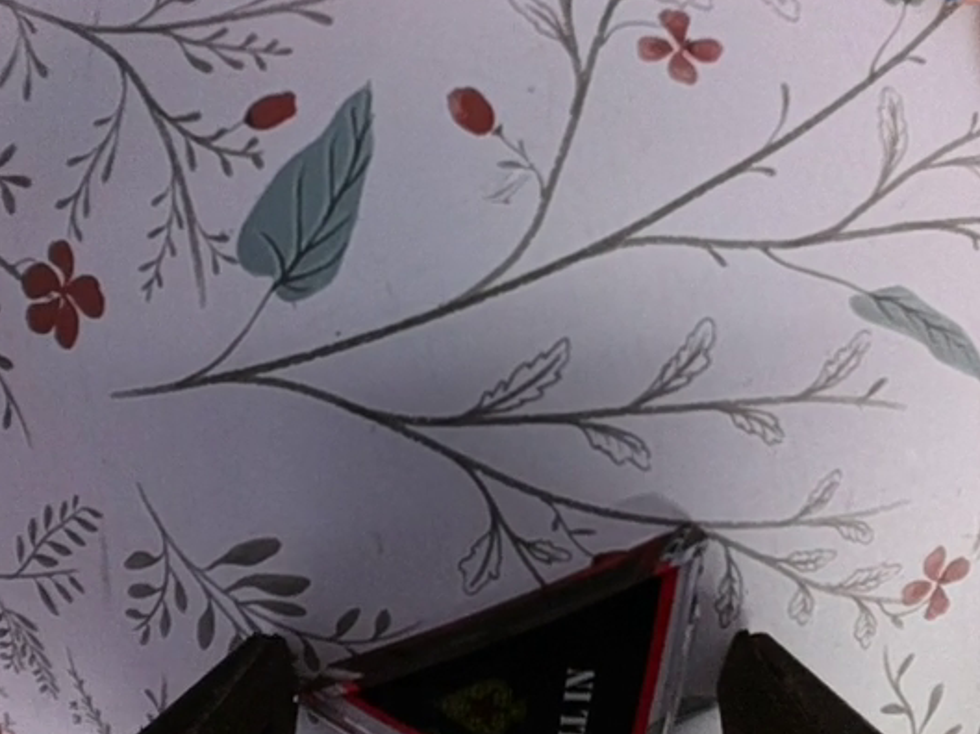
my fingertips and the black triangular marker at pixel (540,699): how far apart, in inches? 0.3
